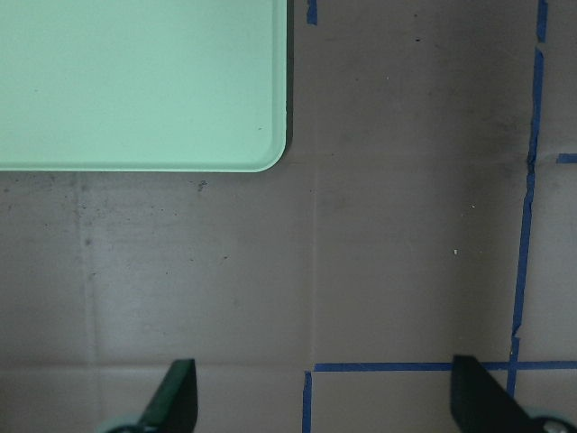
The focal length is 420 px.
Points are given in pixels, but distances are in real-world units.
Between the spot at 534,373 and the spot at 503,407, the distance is 454 millimeters.
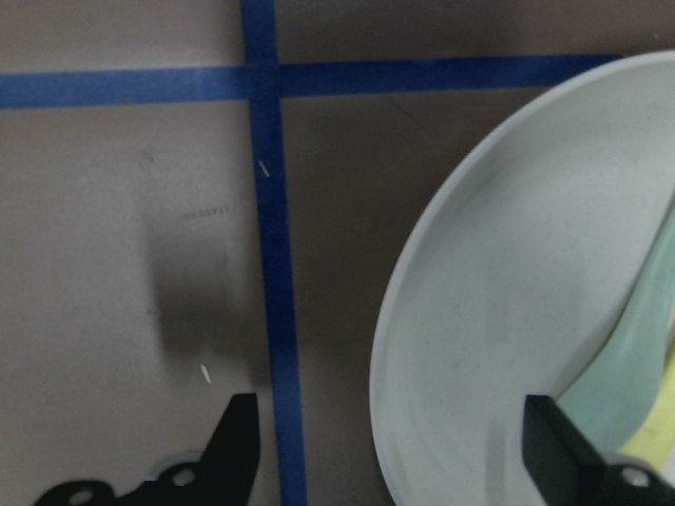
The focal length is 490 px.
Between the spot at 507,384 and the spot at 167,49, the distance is 177 millimeters.
